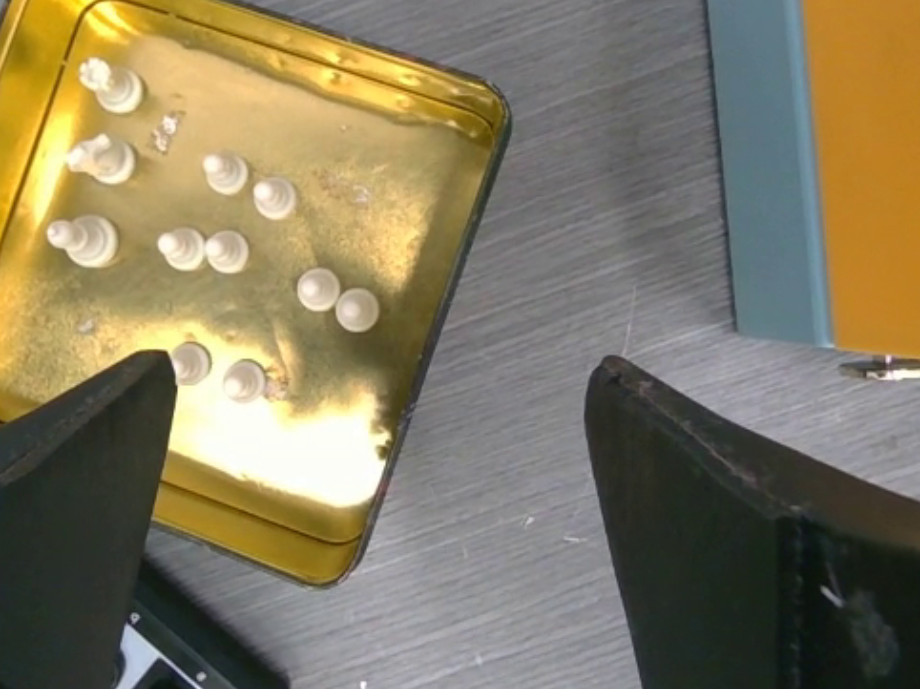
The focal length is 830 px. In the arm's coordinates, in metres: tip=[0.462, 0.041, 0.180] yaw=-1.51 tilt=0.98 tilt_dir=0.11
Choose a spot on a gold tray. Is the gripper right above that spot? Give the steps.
Gold tray: at (350, 119)
Where the gripper would land: (410, 365)
Offset right in the image: about -0.021 m
Offset up in the image: about 0.092 m
Image right, in the arm's axes = (cos(yaw), sin(yaw)) = (cos(-1.51), sin(-1.51)) = (0.061, -0.998)
Image up, in the arm's axes = (-sin(yaw), cos(yaw)) = (0.998, 0.061)
Move = offset right * image right + offset up * image up = -0.021 * (0.061, -0.998) + 0.092 * (0.998, 0.061) = (0.091, 0.027) m
Target = tip + move = (0.462, 0.041) + (0.091, 0.027) = (0.553, 0.068) m
Length of the move = sqrt(0.091^2 + 0.027^2) = 0.095 m
Lined up (within 0.02 m)? 0.095 >= 0.02, so no
